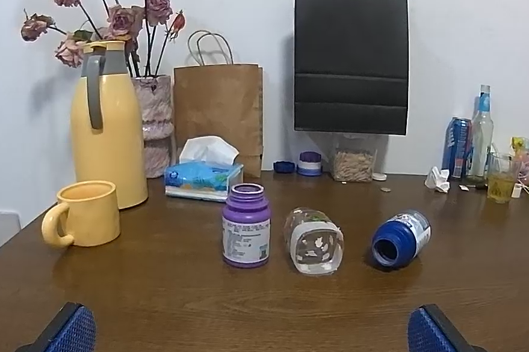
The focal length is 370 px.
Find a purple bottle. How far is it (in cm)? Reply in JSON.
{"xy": [247, 208], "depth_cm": 44.9}
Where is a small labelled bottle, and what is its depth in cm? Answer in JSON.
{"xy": [401, 237], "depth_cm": 44.4}
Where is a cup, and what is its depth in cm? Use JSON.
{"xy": [501, 172], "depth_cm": 72.8}
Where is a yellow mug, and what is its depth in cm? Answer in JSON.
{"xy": [87, 208], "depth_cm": 49.5}
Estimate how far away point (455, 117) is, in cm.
86.1
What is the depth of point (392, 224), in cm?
46.2
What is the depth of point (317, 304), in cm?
39.9
